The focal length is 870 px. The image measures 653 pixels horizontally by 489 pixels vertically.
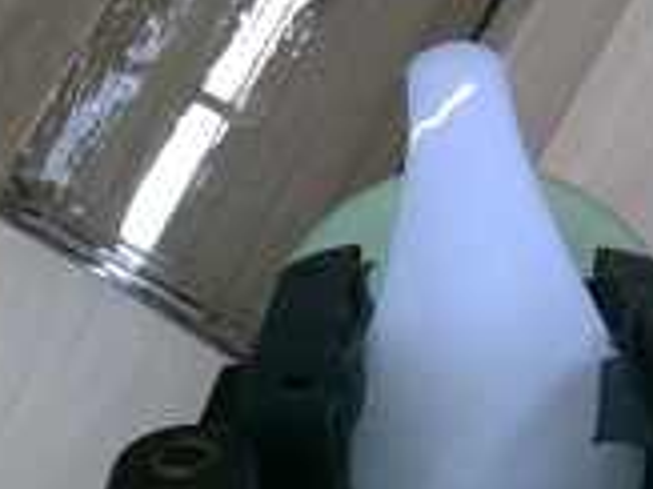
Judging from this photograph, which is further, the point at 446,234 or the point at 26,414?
the point at 26,414

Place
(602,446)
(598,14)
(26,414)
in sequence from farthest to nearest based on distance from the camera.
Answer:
(26,414)
(598,14)
(602,446)

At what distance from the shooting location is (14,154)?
1.180 ft

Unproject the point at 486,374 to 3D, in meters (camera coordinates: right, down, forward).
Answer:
(0.018, 0.014, 0.094)

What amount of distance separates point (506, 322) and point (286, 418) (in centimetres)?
3.1

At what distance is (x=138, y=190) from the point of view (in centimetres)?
35.6

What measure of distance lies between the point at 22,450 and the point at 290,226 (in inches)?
5.51

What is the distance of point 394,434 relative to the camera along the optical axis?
9.7 cm

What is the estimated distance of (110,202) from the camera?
0.358 meters

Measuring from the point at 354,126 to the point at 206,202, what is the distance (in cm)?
6.6

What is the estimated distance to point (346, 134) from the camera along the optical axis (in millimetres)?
345

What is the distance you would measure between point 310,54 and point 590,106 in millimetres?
112

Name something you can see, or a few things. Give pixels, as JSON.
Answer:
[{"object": "clear bin", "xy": [218, 18]}]

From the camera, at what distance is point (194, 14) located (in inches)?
14.07

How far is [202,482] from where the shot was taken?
0.070 m

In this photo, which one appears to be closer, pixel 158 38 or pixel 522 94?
pixel 522 94

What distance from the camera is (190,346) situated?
349 millimetres

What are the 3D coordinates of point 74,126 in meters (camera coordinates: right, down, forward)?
(-0.100, -0.047, 0.361)
